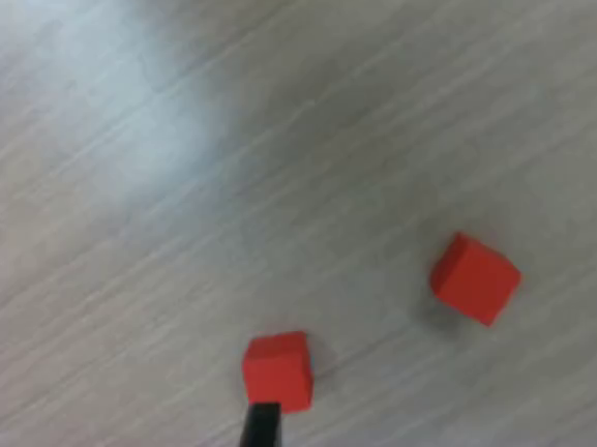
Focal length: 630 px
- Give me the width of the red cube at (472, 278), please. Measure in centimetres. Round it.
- 3 cm, roughly.
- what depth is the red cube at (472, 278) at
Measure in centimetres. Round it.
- About 25 cm.
